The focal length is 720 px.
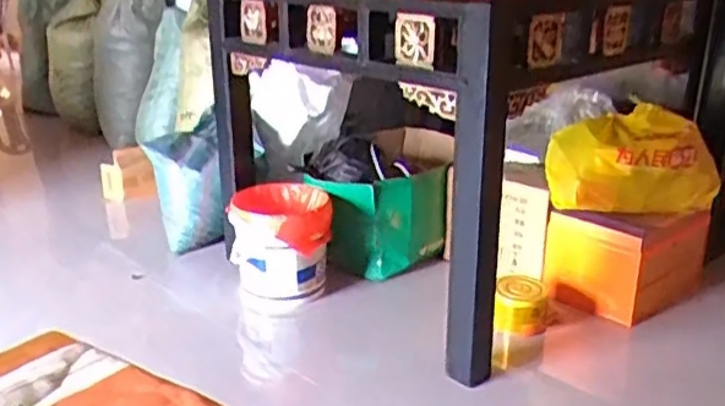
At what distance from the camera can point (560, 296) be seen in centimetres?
190.5

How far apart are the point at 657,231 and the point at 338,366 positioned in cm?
88.1

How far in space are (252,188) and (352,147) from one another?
28.8 centimetres

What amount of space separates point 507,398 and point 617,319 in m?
0.484

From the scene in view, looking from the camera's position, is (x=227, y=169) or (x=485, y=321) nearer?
(x=485, y=321)

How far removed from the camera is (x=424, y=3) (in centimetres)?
126.3

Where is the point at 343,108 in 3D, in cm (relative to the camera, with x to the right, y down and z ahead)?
(-5.8, -28.9, 219.4)

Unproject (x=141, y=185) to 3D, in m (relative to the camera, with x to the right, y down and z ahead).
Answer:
(-0.777, -0.062, 2.530)

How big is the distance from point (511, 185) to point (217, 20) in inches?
34.55

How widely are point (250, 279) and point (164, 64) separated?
49.46 inches

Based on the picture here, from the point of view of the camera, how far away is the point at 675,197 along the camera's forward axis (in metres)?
1.828

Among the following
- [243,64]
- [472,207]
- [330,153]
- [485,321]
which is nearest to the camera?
[472,207]

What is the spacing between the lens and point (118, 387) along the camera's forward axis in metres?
0.681

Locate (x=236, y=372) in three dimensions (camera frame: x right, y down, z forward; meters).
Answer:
(-0.337, 0.455, 1.934)

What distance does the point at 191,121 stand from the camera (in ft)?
8.594

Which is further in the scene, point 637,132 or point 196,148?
point 196,148

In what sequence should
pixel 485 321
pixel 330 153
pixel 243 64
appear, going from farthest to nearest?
pixel 330 153, pixel 243 64, pixel 485 321

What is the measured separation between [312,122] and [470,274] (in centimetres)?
95.6

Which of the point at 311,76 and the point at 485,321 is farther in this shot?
the point at 311,76

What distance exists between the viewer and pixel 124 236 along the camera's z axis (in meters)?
2.693

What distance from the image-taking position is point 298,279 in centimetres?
185.3

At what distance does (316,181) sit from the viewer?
6.407ft

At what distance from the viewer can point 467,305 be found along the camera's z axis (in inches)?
58.76
